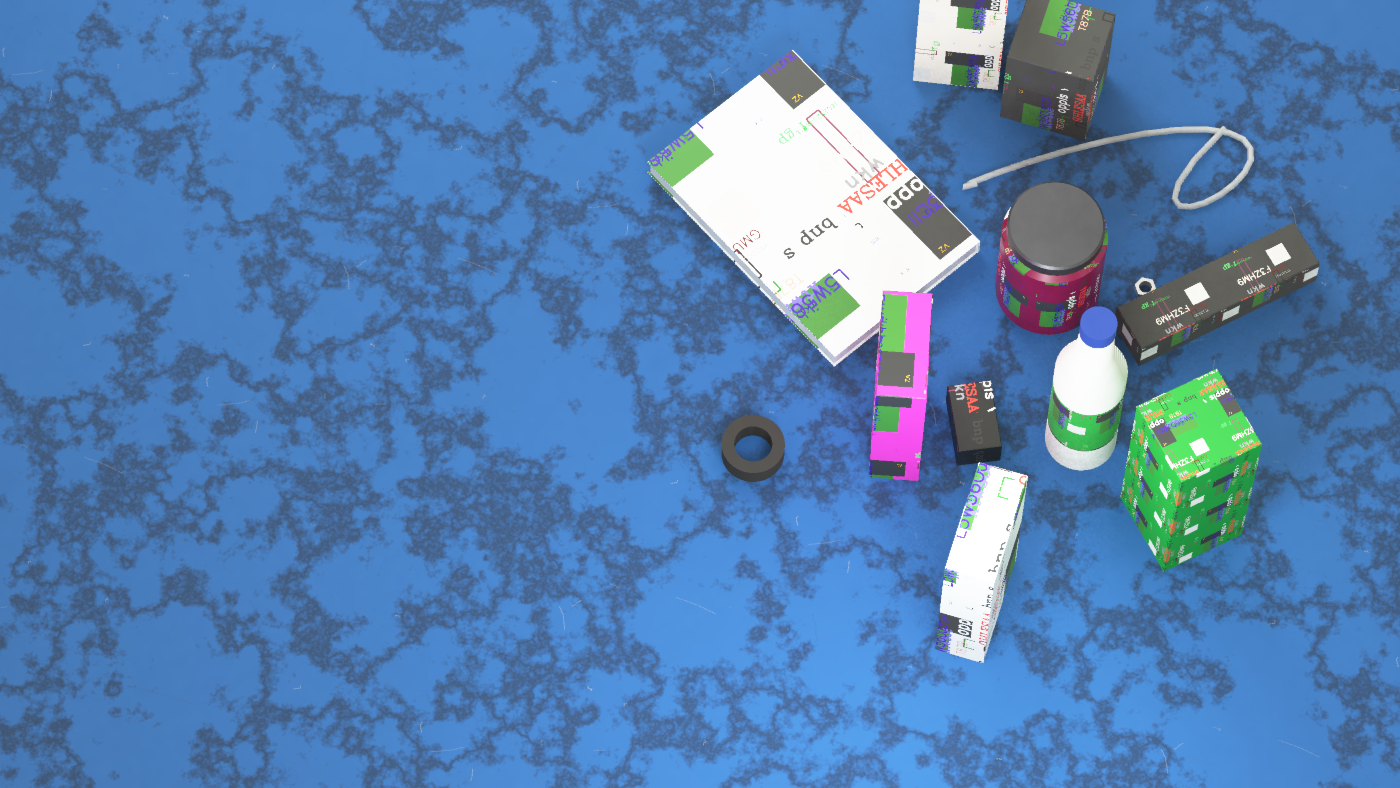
Q1. What's the camera depth reading for the bottle at pixel (1087, 394)?
A: 2.46 metres B: 5.14 metres C: 7.43 metres D: 3.56 metres
A1. B

Q2. What's the camera depth reading for the box at pixel (973, 423)?
A: 9.31 metres B: 5.26 metres
A2. B

Q3. What's the camera depth reading for the surface at (707, 478)?
A: 5.27 metres B: 11.26 metres
A3. A

